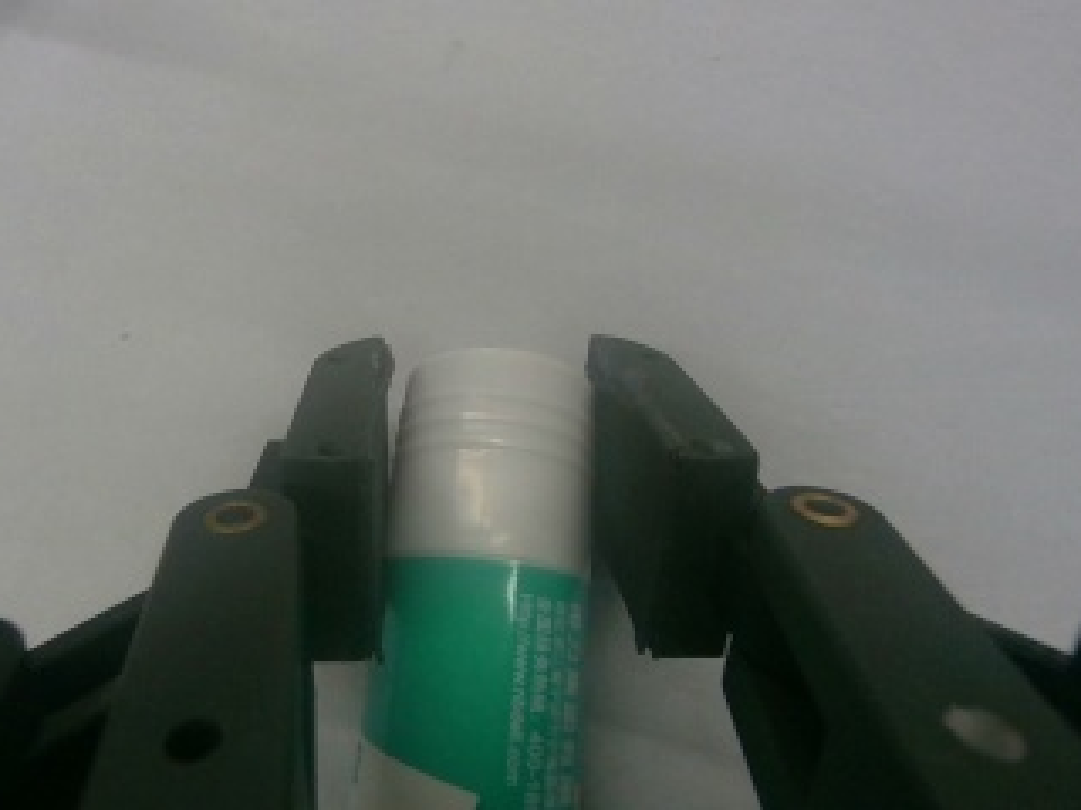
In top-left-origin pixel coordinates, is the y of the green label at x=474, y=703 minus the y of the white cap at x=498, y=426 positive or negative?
Positive.
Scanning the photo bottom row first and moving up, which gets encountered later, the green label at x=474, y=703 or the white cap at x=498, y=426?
The white cap.
